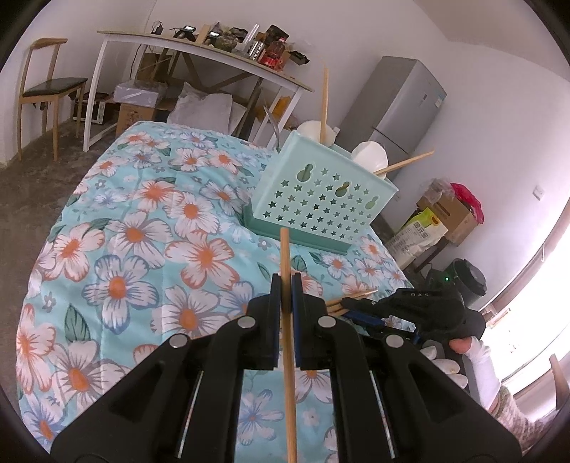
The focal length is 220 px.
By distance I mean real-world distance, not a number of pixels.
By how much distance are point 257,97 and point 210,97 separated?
1.615 ft

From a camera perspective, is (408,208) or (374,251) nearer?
(374,251)

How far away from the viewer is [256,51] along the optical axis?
1046mm

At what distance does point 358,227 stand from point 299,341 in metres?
0.28

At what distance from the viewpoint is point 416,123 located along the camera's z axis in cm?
177.3

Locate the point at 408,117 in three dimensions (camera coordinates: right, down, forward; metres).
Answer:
(1.197, -1.073, 1.718)

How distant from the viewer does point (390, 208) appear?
2265 mm

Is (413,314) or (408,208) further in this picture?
(408,208)

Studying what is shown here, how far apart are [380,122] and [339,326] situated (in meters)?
2.11

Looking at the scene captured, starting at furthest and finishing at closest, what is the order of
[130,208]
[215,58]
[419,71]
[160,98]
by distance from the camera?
[419,71] > [160,98] > [215,58] > [130,208]

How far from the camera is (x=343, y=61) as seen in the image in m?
1.78

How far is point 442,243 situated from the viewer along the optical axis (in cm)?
148.2

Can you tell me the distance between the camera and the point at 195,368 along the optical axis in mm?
61

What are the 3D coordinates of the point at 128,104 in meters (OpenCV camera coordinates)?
(-0.899, -0.692, 0.852)

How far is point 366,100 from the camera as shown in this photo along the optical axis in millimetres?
1918

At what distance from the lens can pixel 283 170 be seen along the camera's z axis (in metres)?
0.24

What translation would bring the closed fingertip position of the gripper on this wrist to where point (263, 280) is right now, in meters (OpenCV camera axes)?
(-0.024, 0.022, 0.094)

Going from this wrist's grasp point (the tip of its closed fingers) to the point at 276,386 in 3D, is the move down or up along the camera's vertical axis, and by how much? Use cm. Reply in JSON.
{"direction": "down", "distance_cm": 9.7}

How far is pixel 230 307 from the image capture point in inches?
7.14

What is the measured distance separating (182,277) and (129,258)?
5.3cm

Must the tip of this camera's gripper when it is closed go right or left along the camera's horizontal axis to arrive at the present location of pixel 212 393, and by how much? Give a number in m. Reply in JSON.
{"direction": "left", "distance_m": 0.020}

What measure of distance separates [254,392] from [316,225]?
0.23 m

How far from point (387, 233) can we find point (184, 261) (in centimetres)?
211.9

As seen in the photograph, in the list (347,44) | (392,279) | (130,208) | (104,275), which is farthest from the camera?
(347,44)

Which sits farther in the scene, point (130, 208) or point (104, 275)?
point (130, 208)

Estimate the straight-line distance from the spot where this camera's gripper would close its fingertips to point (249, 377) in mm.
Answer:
90

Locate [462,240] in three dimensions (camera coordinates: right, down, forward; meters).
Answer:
(1.462, 0.112, 1.376)
